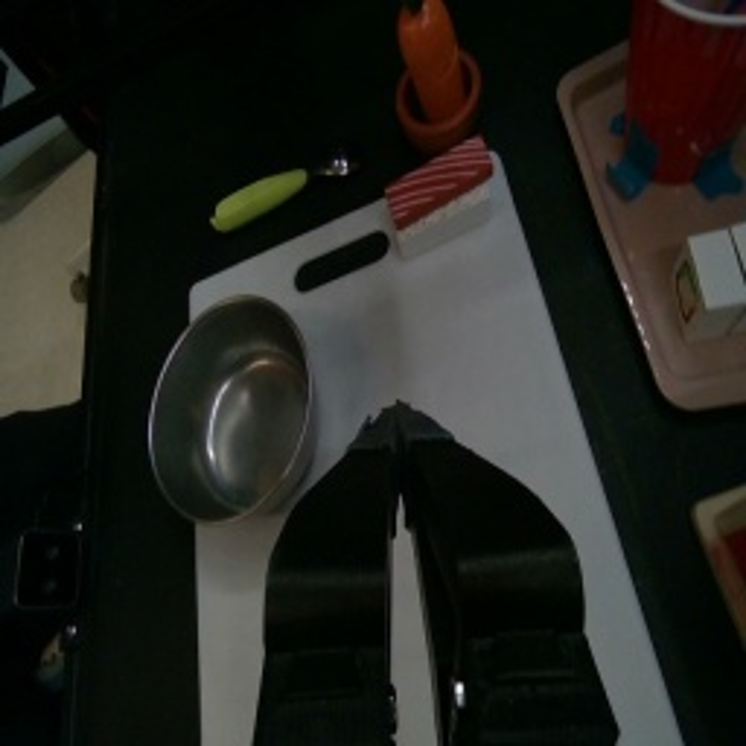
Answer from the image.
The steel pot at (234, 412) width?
Approx. 10.6 centimeters.
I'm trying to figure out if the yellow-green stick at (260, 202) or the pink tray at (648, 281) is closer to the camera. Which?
The pink tray.
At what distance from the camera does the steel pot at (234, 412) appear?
Approx. 34.5 centimeters.
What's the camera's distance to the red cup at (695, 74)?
Approx. 24.1 centimeters.
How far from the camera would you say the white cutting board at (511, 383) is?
Approx. 30.2 centimeters.
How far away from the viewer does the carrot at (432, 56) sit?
Approx. 31.3 centimeters.
